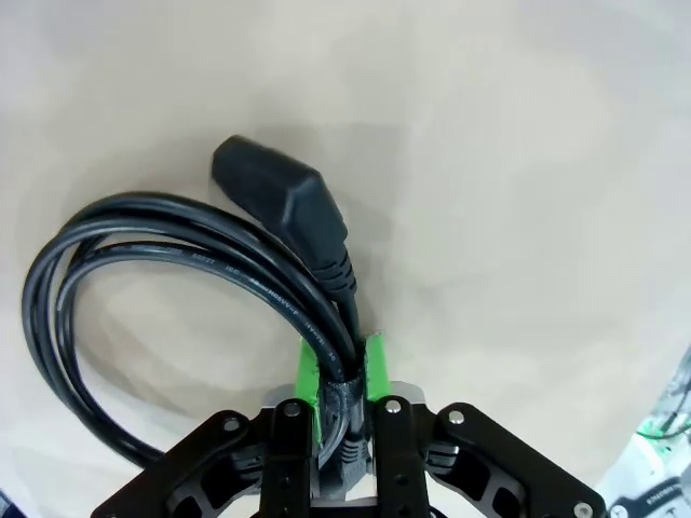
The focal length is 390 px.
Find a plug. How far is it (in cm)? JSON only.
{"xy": [284, 193], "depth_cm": 9.6}
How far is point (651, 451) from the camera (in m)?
0.390
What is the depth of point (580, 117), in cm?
12.1
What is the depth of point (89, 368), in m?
0.164
